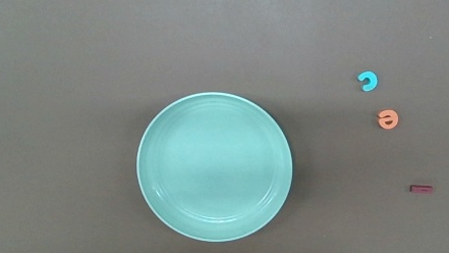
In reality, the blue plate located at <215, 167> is 196 mm wide.
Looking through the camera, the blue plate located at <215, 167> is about 523 mm away.
